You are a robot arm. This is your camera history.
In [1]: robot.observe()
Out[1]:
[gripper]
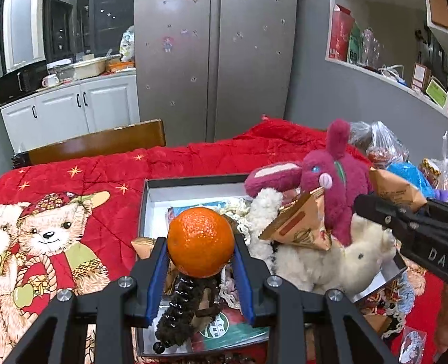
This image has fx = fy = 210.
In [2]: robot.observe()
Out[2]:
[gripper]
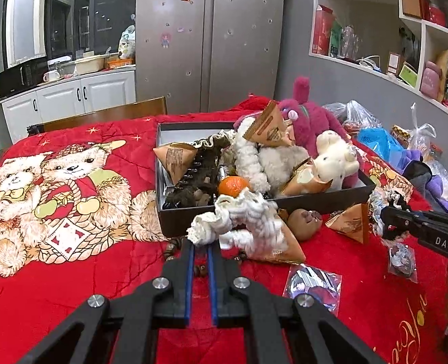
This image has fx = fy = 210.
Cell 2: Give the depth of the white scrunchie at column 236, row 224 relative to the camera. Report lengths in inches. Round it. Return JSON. {"value_in": 5}
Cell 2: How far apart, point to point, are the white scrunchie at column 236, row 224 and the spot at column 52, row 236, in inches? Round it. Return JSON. {"value_in": 8}
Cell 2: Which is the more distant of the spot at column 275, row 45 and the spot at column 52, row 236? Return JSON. {"value": "spot at column 275, row 45"}
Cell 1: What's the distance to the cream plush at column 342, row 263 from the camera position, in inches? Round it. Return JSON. {"value_in": 7}
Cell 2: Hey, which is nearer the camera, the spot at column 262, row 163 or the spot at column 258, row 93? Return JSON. {"value": "spot at column 262, row 163"}
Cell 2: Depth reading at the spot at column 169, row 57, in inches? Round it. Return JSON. {"value_in": 40}
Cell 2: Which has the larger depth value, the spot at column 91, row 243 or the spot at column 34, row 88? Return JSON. {"value": "spot at column 34, row 88"}
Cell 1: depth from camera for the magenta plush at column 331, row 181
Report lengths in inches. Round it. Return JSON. {"value_in": 8}
